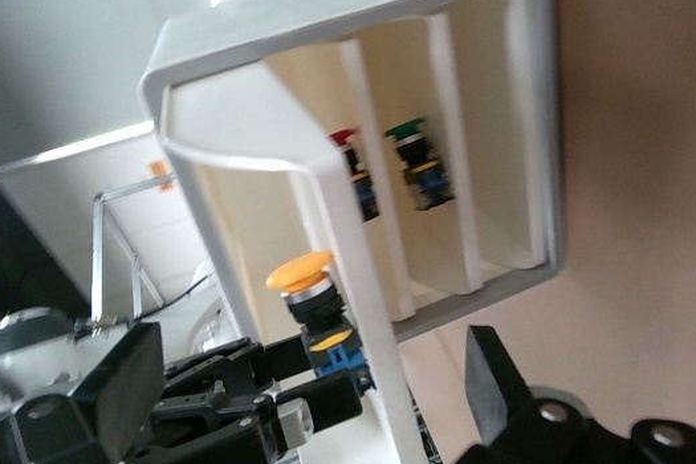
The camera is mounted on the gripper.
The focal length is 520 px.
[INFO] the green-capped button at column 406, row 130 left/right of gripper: right
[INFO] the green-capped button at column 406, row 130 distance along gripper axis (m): 0.286
